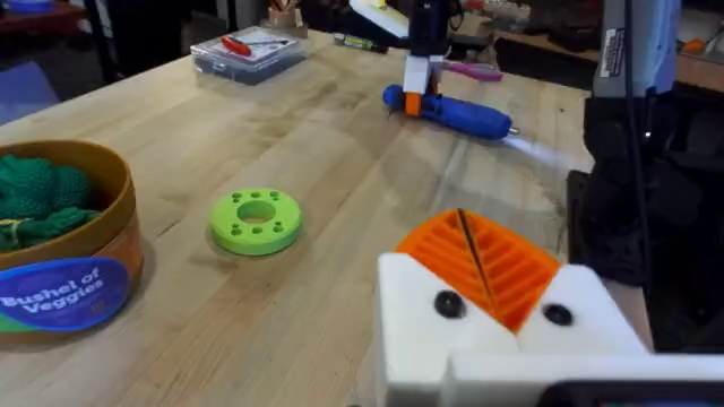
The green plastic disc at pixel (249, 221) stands 2 cm high.
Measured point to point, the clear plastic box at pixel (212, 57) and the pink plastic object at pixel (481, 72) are 53 cm apart.
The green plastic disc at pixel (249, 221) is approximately 8 cm in width.
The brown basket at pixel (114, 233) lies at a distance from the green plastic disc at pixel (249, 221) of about 15 cm.
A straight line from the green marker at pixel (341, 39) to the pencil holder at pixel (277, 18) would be 15 cm long.
